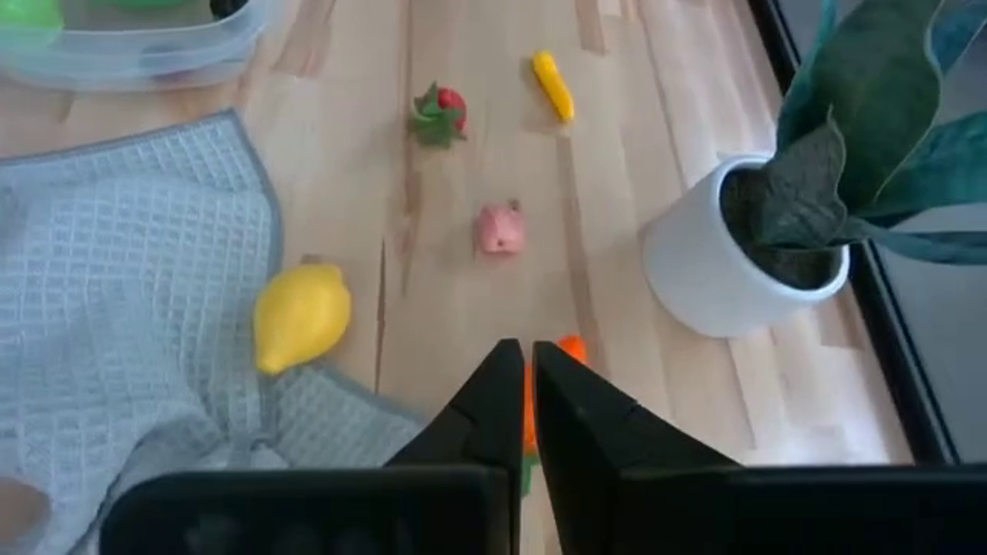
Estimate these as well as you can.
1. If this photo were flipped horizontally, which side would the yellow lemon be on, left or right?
Right.
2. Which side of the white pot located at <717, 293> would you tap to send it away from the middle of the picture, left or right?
Left.
